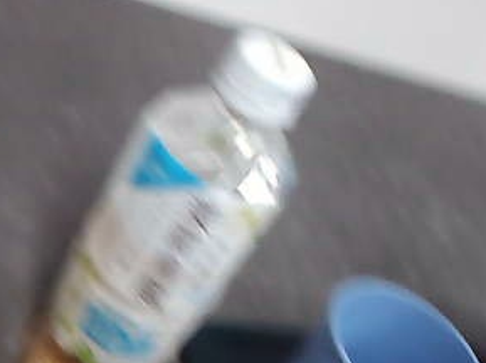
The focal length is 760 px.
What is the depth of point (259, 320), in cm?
49.0
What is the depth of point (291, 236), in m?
0.570
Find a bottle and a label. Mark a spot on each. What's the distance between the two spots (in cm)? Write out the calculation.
Bottle: pixel (200, 180), depth: about 27.3 cm
Label: pixel (163, 242), depth: about 28.9 cm
Difference in the image plane: about 2.6 cm
Depth difference = 28.9 - 27.3 = 1.6 cm
Total distance = sqrt(difference in the image plane^2 + depth difference^2) = sqrt(2.6^2 + 1.6^2) = 3.1 cm
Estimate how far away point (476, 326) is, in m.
0.586
